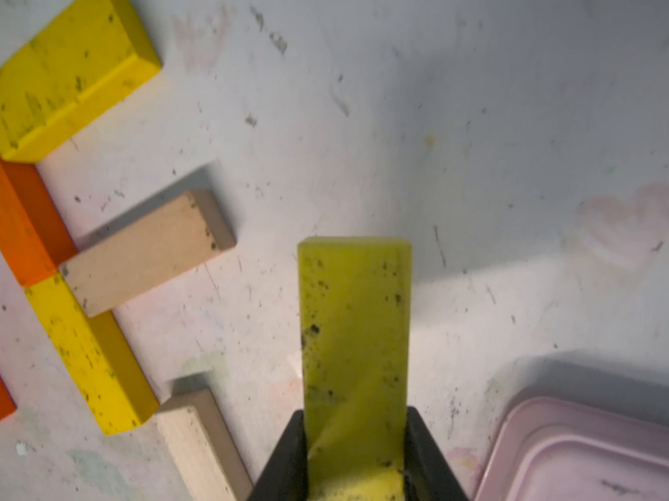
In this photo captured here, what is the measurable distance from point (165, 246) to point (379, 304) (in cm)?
11.5

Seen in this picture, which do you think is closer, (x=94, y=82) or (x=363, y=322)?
(x=363, y=322)

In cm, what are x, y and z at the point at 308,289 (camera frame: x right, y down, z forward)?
(-0.6, 0.9, 7.0)

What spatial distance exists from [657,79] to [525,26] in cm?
5.1

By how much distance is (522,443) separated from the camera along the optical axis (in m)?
0.118

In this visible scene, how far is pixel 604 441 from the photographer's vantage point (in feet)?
0.345

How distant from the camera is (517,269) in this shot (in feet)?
0.398

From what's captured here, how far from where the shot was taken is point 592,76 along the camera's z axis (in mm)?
104

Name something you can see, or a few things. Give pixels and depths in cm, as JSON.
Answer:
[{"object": "dirt-speckled yellow bar", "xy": [353, 330], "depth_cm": 7.1}]

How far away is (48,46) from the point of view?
0.429 ft

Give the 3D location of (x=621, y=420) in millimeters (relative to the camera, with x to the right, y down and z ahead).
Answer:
(127, 70, 116)

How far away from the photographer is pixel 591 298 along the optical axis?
117 mm

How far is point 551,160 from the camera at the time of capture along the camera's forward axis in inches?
4.39

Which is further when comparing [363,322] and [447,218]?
[447,218]

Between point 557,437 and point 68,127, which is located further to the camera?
point 68,127

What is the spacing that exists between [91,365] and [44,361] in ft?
0.201

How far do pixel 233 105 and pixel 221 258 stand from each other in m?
0.069

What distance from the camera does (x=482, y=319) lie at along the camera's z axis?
0.128 metres
